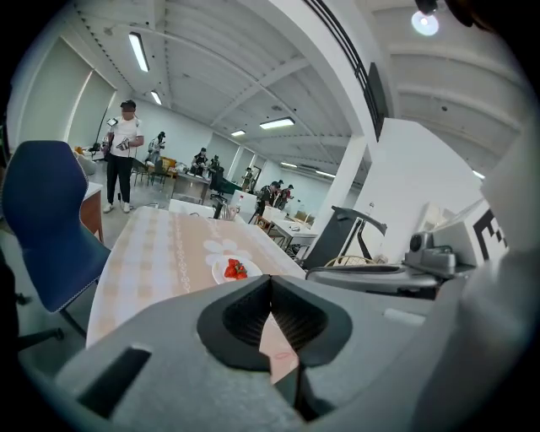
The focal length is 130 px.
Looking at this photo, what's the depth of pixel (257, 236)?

2.1 feet

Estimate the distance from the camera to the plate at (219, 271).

1.1 feet

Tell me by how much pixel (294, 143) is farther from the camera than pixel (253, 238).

9.8 feet

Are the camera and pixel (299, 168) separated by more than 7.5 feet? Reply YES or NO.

YES

